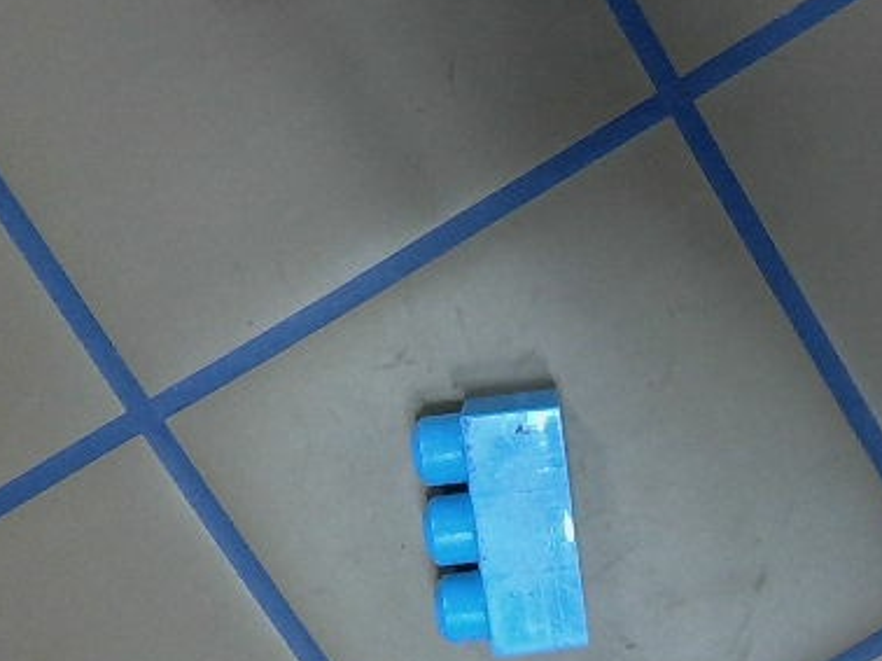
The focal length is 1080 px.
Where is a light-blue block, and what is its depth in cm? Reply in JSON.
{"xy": [509, 526], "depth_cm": 39.0}
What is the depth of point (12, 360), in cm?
39.1
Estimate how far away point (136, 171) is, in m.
0.386
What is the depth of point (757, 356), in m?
0.415
